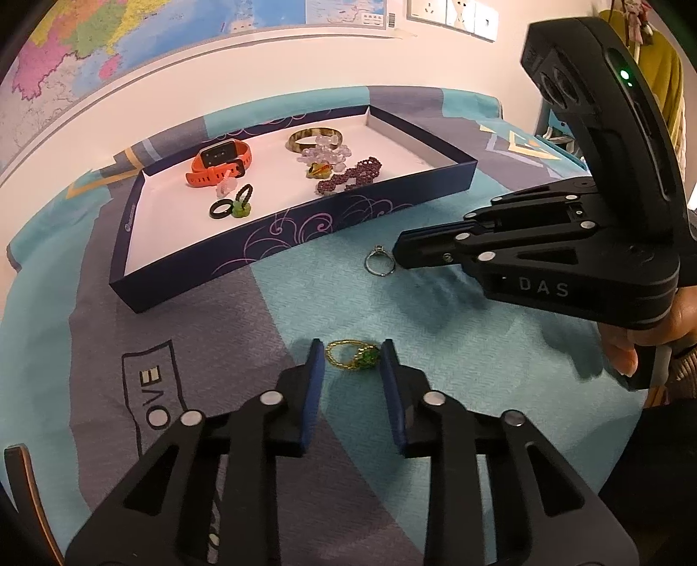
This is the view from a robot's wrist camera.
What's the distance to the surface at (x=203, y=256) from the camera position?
13.9 cm
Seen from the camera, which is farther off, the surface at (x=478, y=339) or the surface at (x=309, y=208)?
the surface at (x=309, y=208)
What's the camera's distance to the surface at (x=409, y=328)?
13.8 cm
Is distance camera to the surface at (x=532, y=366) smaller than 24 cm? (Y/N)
Y
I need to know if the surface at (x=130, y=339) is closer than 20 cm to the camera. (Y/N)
Y
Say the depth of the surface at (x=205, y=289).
15.1 cm
